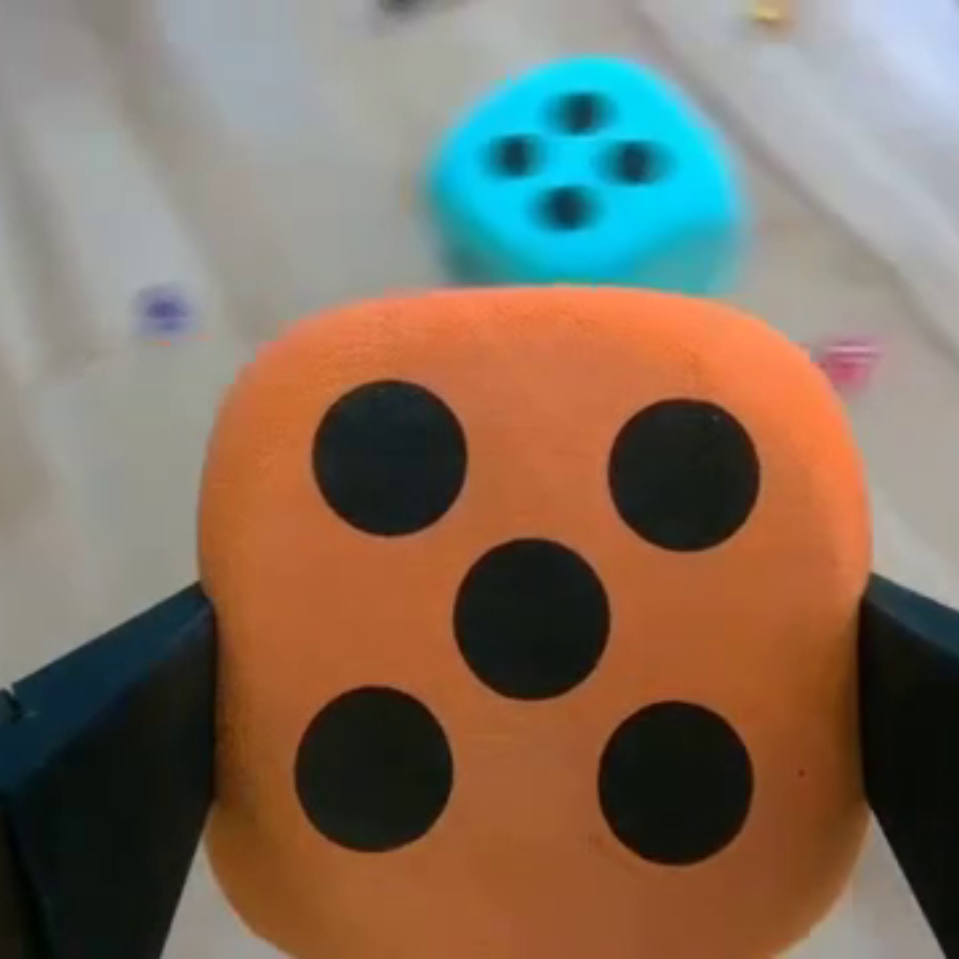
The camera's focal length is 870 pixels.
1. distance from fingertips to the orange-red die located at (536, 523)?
20 mm
